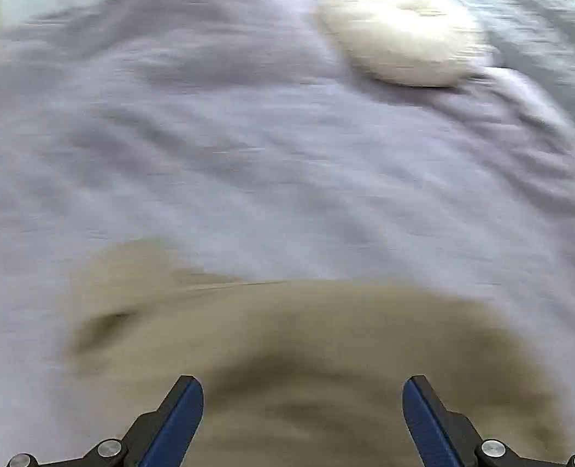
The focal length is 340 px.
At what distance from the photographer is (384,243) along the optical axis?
0.371 meters

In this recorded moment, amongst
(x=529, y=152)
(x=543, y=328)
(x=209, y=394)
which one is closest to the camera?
(x=209, y=394)

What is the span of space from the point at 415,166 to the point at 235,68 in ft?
1.034

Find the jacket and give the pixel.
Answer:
(300, 411)

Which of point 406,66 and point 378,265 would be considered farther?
point 406,66

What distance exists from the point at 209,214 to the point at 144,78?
27.6 cm

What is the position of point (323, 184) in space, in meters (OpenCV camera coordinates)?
(0.042, -0.060, 0.406)

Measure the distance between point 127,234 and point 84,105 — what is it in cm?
25.0

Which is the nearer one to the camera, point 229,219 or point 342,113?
point 229,219

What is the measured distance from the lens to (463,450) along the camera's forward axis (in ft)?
0.214

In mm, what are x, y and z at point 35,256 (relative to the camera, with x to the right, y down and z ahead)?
(-273, 11, 294)

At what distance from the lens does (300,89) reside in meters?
0.533

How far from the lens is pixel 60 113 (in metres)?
0.414

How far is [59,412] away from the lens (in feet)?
0.654

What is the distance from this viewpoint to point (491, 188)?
0.467 metres

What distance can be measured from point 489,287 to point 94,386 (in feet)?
1.442

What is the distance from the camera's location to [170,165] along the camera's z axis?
38.8 centimetres

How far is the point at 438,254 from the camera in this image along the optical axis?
0.377m
